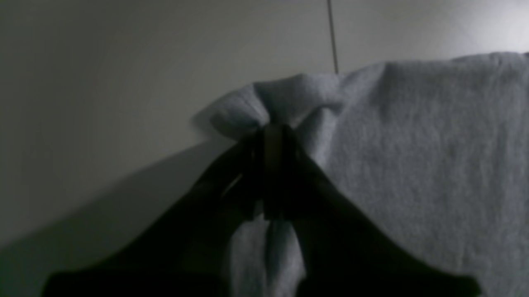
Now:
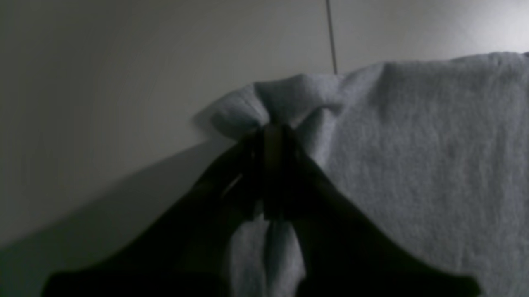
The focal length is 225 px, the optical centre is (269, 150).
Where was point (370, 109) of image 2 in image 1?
[371, 109]
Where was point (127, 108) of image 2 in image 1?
[125, 108]
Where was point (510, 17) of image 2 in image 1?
[510, 17]
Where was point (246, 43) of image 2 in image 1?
[246, 43]
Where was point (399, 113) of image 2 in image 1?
[400, 113]
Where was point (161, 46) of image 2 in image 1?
[160, 45]
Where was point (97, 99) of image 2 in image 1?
[95, 99]
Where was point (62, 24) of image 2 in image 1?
[58, 23]
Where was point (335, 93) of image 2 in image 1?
[335, 92]
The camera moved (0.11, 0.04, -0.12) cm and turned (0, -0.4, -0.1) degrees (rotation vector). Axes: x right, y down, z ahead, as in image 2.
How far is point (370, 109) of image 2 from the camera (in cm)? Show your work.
In image 1: (371, 109)
Lens distortion: small
With the camera's turn undone = (371, 109) rotated by (0, 0.4, 0.1) degrees = (373, 109)
Shift in x = 373 − 370 = 3 px, too small to triangulate
Depth by eye ≈ 12.0 cm
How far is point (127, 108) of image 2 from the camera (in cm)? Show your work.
In image 1: (125, 108)
Lens distortion: small
With the camera's turn undone = (125, 108) rotated by (0, 0.4, 0.1) degrees = (127, 108)
Shift in x = 127 − 127 = 0 px, too small to triangulate
Depth by eye ≈ 11.2 cm
